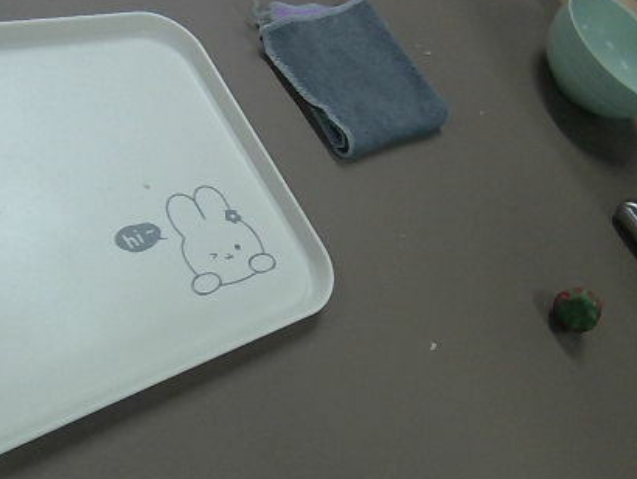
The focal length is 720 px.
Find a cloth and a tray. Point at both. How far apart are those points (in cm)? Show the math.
Cloth: at (370, 101), depth ≈ 52.3 cm
Tray: at (14, 223), depth ≈ 36.0 cm
Difference across the image ≈ 23.0 cm
Depth difference = 52.3 - 36.0 = 16.3 cm
Total distance = sqrt(difference across the image^2 + depth difference^2) = sqrt(23.0^2 + 16.3^2) = 28.2 cm
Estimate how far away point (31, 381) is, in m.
0.328
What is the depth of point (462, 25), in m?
0.654
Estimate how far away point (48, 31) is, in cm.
42.1
